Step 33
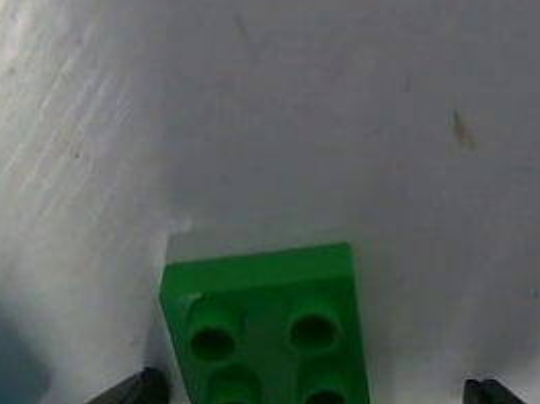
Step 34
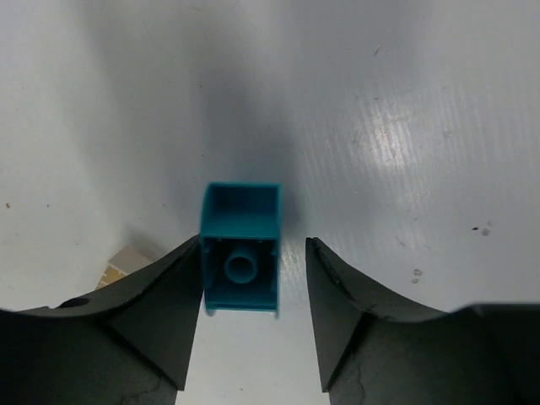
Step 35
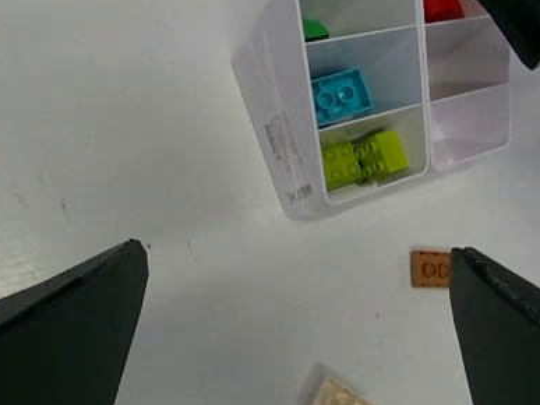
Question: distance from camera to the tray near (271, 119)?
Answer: Roughly 400 mm.

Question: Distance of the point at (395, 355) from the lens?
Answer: Roughly 442 mm.

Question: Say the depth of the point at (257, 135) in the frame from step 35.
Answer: Roughly 431 mm.

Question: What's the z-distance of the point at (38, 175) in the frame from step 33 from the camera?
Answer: Roughly 128 mm.

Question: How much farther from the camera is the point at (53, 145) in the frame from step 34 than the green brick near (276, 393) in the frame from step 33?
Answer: 28 mm.

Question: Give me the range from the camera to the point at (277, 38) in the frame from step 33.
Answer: Roughly 116 mm.

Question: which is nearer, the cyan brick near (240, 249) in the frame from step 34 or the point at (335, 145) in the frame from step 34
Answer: The cyan brick near (240, 249) in the frame from step 34.

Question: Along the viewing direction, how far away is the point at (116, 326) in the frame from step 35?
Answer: Roughly 134 mm.

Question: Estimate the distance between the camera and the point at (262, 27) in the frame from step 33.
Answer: Roughly 116 mm.

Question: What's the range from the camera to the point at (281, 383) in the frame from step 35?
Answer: Roughly 402 mm.

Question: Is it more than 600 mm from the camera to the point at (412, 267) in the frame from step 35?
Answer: Nope.

